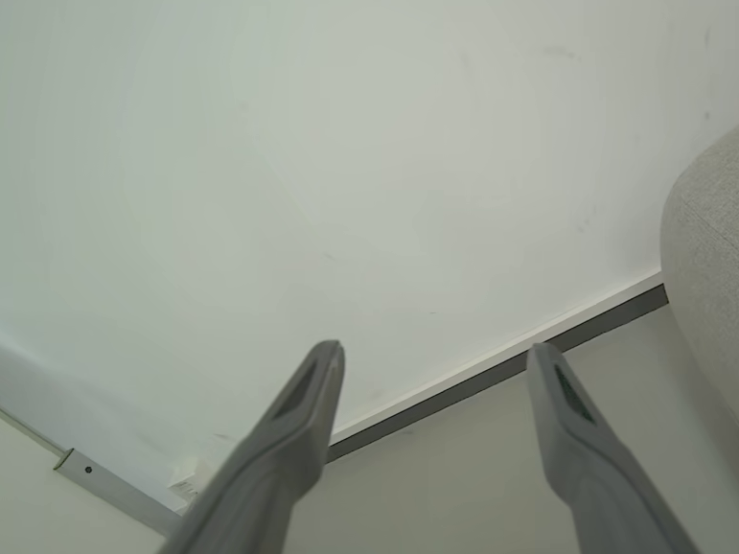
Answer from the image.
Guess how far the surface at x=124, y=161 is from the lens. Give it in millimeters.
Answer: approx. 745 millimeters
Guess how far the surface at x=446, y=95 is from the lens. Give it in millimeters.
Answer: approx. 625 millimeters
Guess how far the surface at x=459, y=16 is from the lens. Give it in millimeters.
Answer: approx. 580 millimeters
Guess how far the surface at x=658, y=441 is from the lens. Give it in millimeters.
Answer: approx. 545 millimeters
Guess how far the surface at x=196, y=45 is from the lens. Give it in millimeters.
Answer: approx. 649 millimeters
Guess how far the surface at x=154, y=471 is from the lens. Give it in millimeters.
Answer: approx. 1117 millimeters
